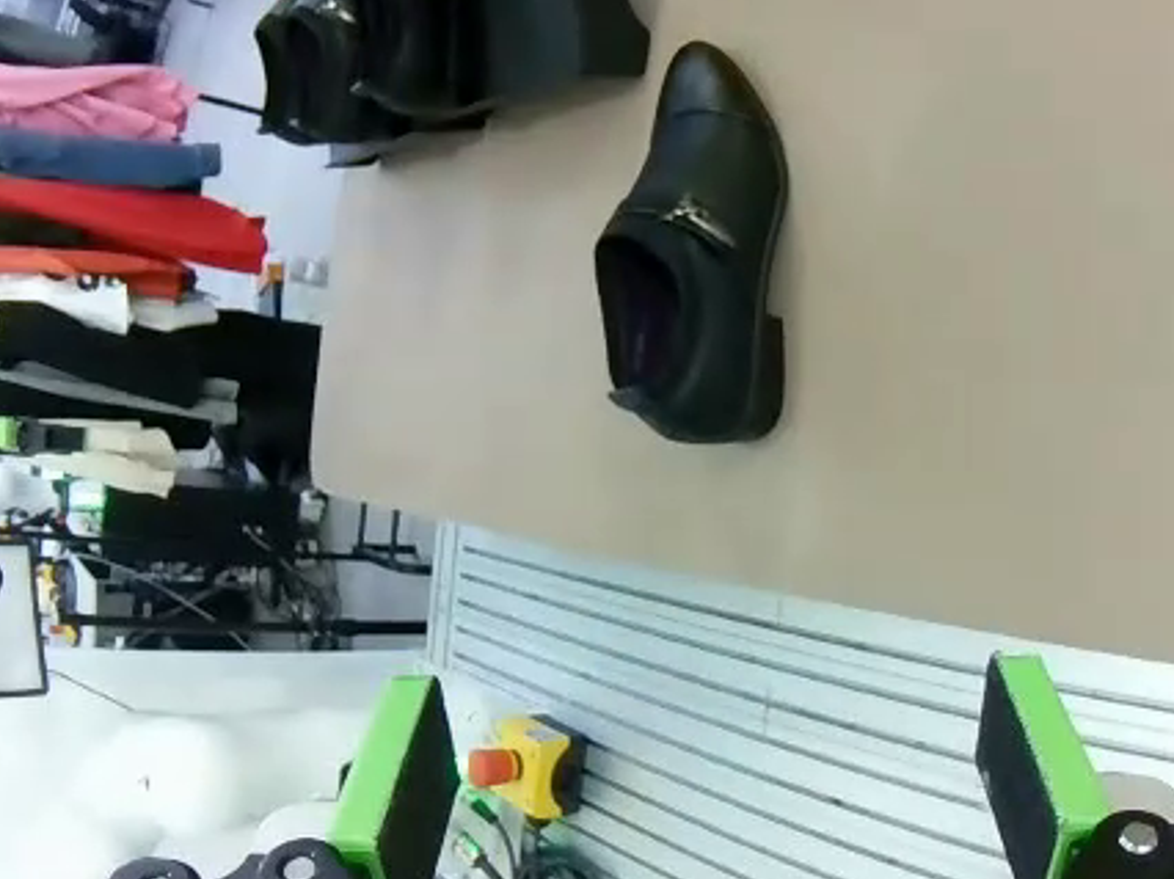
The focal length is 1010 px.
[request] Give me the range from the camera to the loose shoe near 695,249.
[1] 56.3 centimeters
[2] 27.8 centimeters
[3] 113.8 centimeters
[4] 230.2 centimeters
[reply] 1
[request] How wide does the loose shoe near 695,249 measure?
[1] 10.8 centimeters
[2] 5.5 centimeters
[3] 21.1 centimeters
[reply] 1
